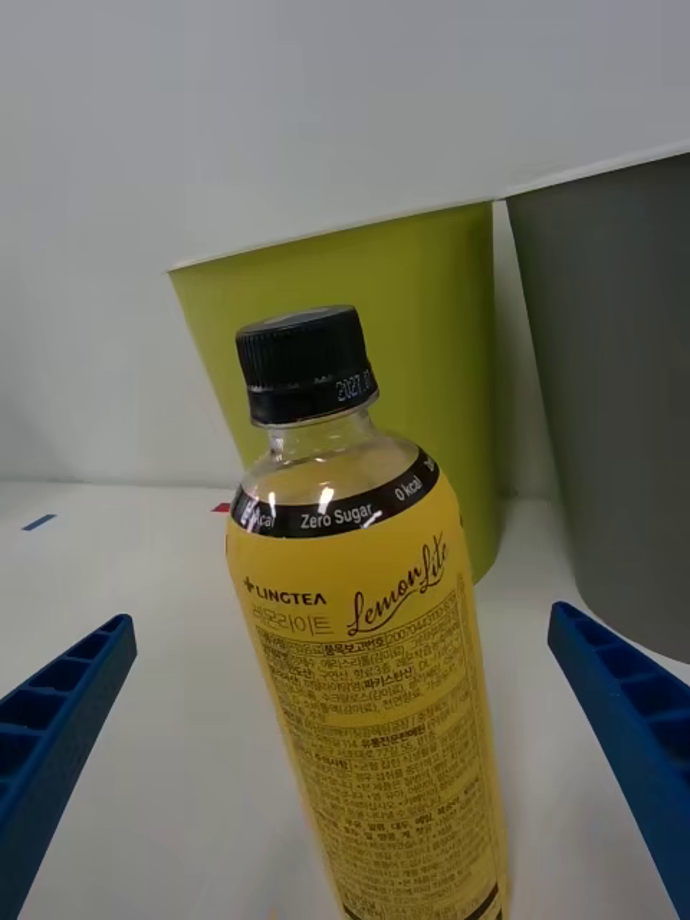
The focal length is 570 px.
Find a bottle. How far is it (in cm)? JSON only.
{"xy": [351, 577], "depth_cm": 12.2}
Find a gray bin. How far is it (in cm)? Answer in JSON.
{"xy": [607, 285], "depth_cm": 21.6}
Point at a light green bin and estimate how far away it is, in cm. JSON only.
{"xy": [424, 305], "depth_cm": 27.5}
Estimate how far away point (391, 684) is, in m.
0.132
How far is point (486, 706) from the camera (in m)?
0.162
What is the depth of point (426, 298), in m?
0.273
